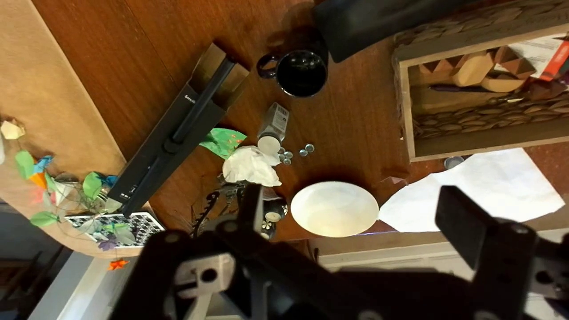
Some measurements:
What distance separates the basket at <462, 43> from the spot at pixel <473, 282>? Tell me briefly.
Straight line: 17.7 inches.

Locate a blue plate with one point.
I don't see a blue plate.

